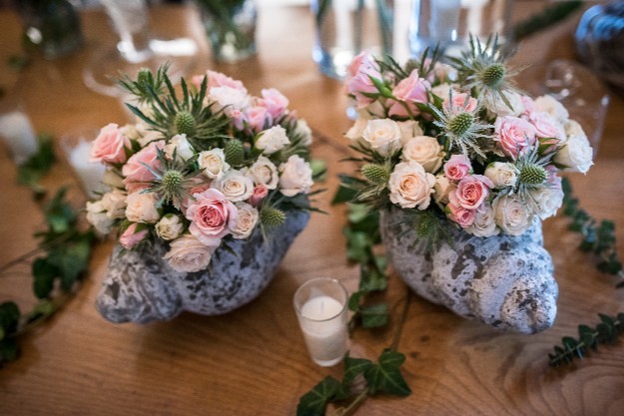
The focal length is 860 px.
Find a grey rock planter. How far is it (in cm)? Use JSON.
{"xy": [198, 289], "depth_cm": 68.3}
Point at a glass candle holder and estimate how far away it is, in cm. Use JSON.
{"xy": [323, 319], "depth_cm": 65.5}
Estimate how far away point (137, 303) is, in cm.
67.7
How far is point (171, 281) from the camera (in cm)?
68.2
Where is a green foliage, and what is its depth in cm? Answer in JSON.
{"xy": [588, 339], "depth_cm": 66.5}
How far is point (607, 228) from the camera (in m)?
0.746
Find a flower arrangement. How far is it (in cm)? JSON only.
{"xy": [460, 143], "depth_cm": 61.2}
